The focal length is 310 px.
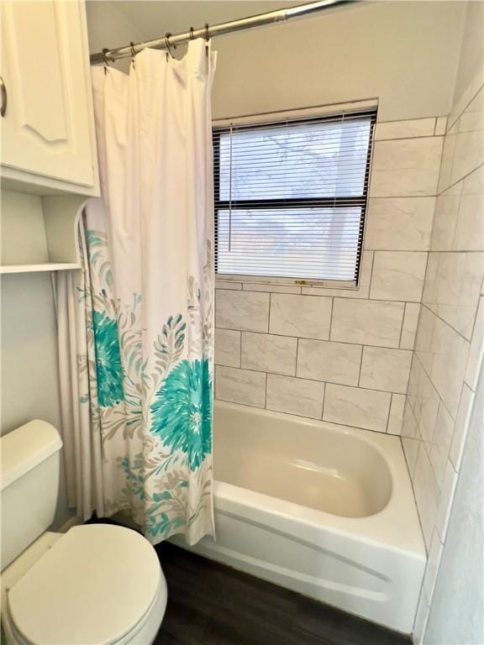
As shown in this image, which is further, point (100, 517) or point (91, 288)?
point (100, 517)

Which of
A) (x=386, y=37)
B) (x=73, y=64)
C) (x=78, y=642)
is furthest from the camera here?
(x=386, y=37)

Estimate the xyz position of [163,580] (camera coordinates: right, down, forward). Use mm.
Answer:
(-256, 843, 1011)

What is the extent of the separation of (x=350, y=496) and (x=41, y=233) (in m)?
2.01

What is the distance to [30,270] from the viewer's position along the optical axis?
960 millimetres

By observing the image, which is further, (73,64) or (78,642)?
(73,64)

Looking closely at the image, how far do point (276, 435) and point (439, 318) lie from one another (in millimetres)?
1213

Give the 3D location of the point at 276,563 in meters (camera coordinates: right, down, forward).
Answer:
(0.15, 1.05, 1.35)

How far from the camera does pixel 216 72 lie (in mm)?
1737

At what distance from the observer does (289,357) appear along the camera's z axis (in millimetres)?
1917

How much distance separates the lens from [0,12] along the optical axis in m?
0.78

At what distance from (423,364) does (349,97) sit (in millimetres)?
1358

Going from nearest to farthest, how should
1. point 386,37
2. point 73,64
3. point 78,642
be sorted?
point 78,642 < point 73,64 < point 386,37

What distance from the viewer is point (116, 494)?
1505 mm

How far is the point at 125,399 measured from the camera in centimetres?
135

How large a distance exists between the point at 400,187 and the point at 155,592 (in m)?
1.92

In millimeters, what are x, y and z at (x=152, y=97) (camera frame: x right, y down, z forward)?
(-311, -785, 1078)

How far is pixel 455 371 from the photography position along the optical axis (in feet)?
3.28

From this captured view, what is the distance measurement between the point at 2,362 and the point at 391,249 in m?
1.79

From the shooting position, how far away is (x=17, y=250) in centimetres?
114

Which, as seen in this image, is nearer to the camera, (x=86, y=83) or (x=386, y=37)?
(x=86, y=83)

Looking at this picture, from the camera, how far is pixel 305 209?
5.79 feet

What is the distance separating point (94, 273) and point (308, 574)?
154cm
